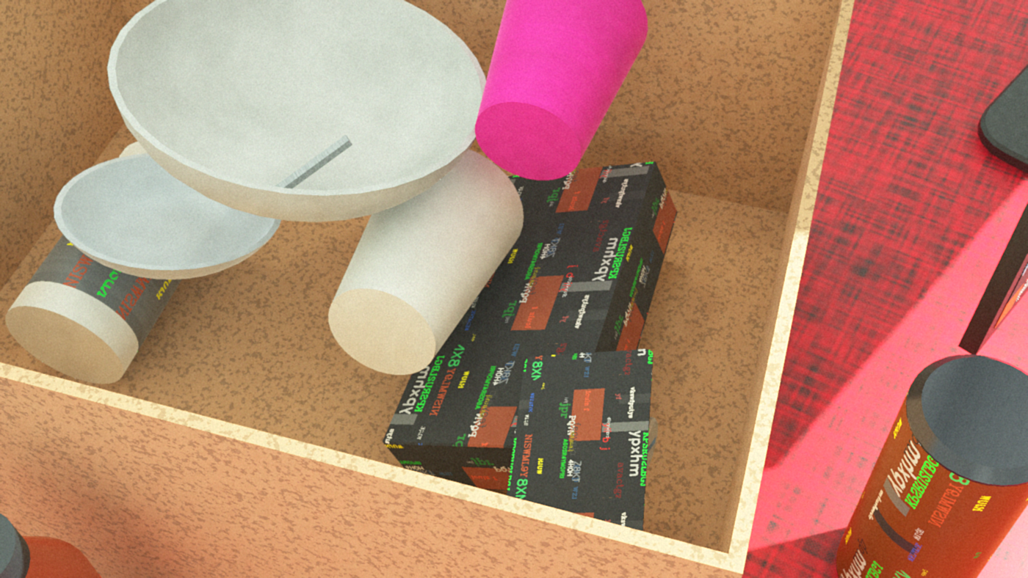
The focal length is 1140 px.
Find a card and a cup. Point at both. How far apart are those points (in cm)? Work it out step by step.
Card: at (584, 434), depth ≈ 44.5 cm
Cup: at (555, 81), depth ≈ 45.7 cm
Gap in the image plane ≈ 14.0 cm
Depth gap = 45.7 − 44.5 = 1.2 cm
Total distance = √(gap in the image plane² + depth gap²) = √(14.0² + 1.2²) = 14.1 cm
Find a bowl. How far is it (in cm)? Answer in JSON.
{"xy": [154, 222], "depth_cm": 55.1}
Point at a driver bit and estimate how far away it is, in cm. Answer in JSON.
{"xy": [316, 163], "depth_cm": 47.8}
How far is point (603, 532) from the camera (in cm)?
32.8
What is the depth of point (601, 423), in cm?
44.6
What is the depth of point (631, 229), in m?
0.532
